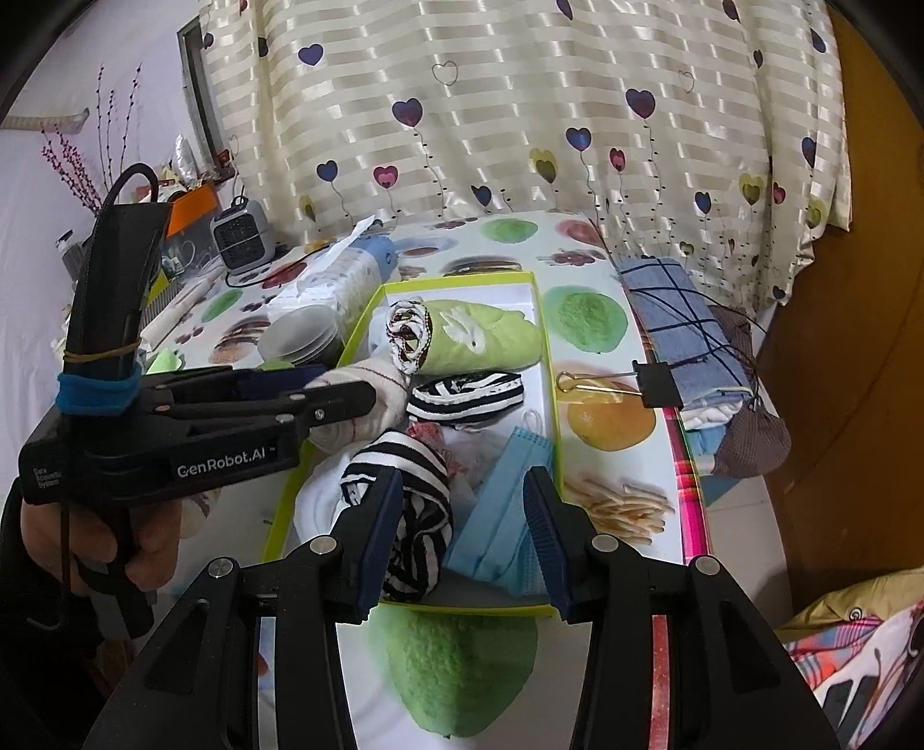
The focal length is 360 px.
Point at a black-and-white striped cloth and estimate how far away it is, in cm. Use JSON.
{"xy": [460, 399], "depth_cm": 20.5}
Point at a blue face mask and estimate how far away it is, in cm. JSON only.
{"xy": [492, 550], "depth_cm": 14.3}
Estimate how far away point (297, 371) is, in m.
0.196
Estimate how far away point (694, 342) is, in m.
0.517
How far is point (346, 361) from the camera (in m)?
0.267
